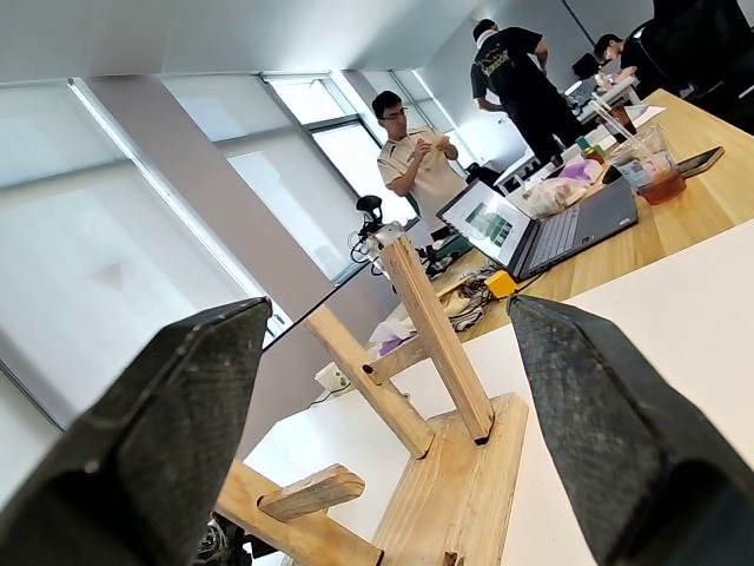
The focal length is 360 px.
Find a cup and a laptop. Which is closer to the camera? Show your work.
Cup: at (642, 158), depth ≈ 59.1 cm
Laptop: at (524, 244), depth ≈ 90.3 cm
Depths: 59.1 < 90.3
Closer to the camera: cup
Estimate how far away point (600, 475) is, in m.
0.064
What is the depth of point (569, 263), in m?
0.667
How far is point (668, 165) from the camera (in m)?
0.579
